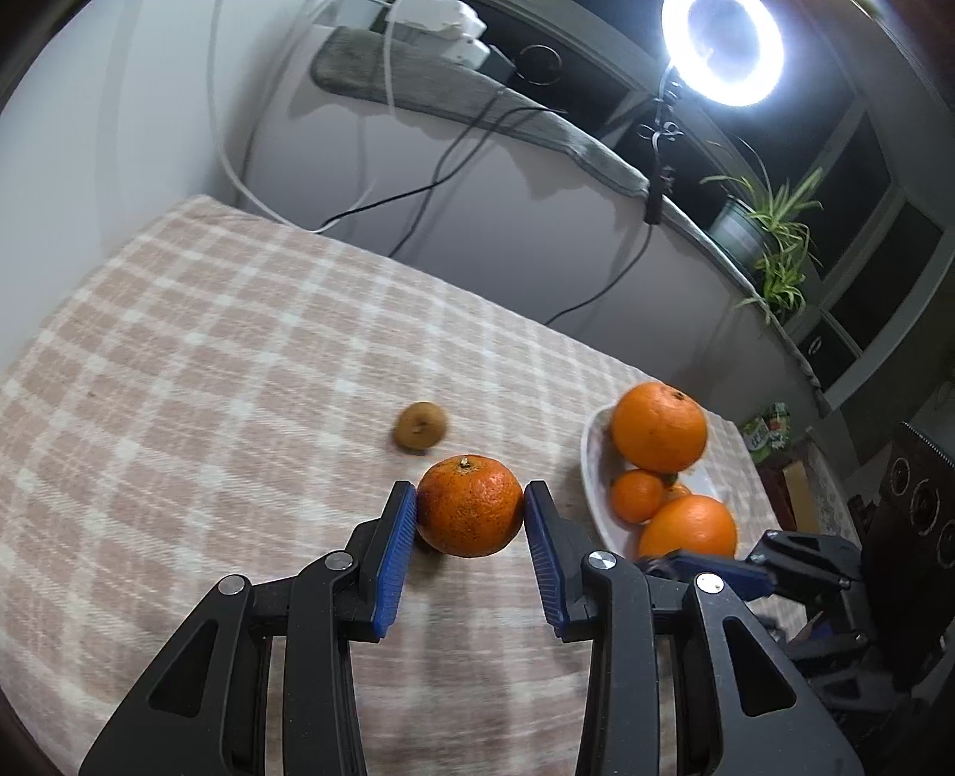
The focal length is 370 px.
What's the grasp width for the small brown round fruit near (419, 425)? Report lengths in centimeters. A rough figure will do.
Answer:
3cm.
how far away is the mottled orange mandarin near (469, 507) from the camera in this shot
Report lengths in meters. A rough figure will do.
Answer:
0.12m.
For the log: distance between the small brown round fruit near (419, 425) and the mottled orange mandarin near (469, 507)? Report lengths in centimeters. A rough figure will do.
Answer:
8cm.
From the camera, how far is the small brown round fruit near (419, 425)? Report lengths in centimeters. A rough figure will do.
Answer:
19cm.
